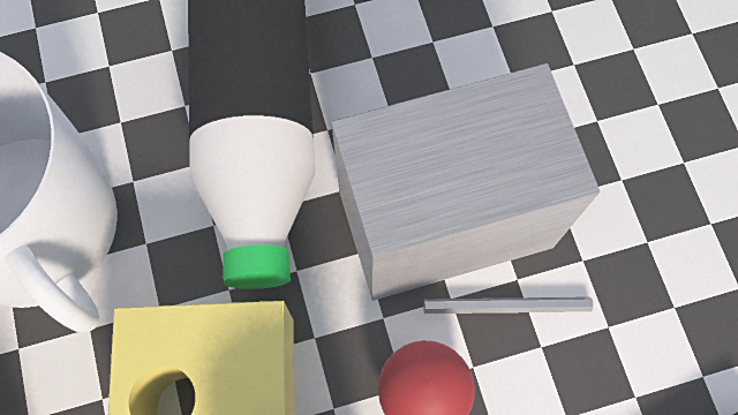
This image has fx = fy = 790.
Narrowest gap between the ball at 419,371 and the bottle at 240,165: 5.7 centimeters
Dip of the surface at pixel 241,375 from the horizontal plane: 0 degrees
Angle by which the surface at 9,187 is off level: 0 degrees
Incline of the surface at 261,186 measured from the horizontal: 30 degrees
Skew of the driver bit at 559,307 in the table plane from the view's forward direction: 89 degrees
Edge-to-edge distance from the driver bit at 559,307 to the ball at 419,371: 2.0 centimeters
